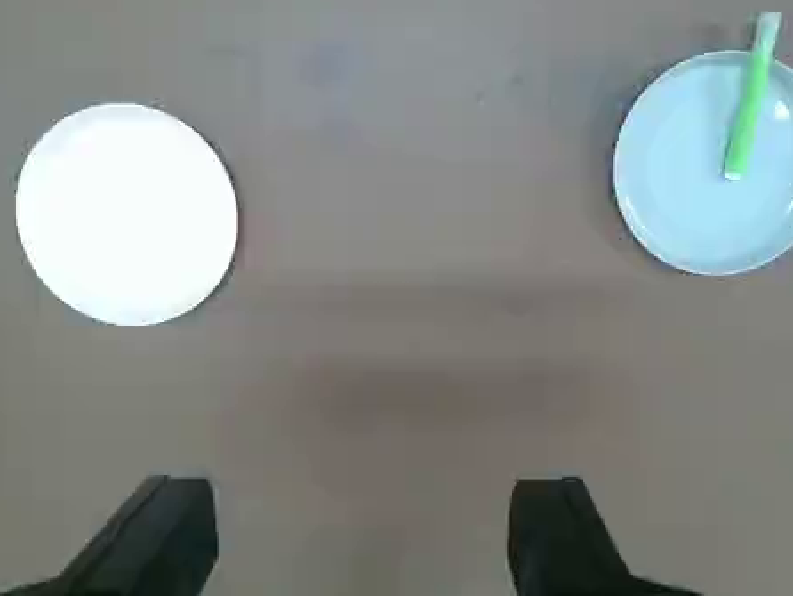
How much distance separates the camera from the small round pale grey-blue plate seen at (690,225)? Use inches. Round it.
23 in
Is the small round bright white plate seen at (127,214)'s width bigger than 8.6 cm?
Yes
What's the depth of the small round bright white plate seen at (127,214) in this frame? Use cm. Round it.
58 cm
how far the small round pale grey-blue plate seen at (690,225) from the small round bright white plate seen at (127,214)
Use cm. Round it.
48 cm
